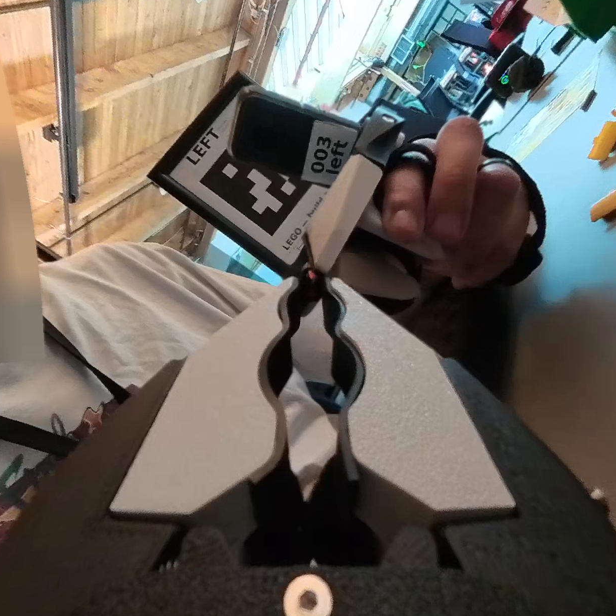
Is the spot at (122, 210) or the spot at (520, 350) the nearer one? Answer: spot at (520, 350)
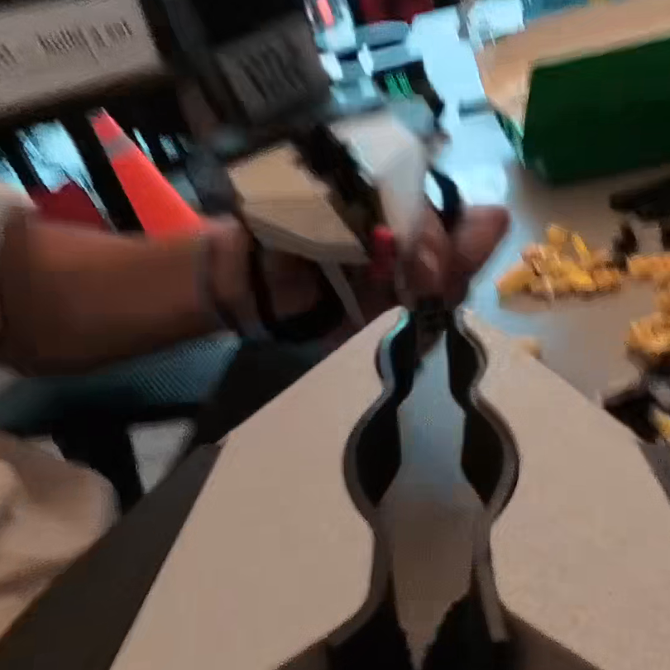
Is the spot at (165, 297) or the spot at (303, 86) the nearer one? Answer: spot at (303, 86)
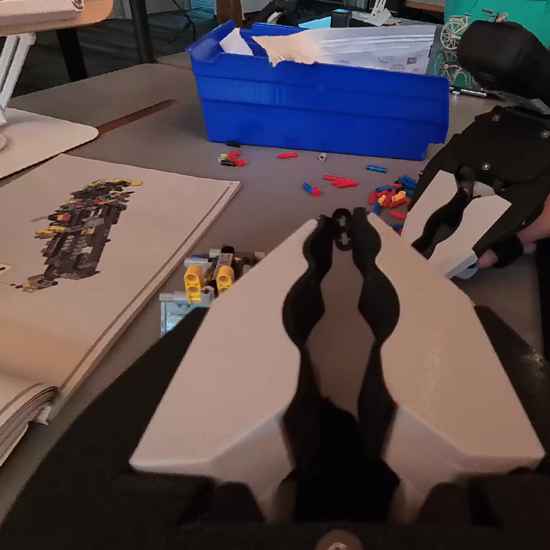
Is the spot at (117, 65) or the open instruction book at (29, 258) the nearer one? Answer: open instruction book at (29, 258)
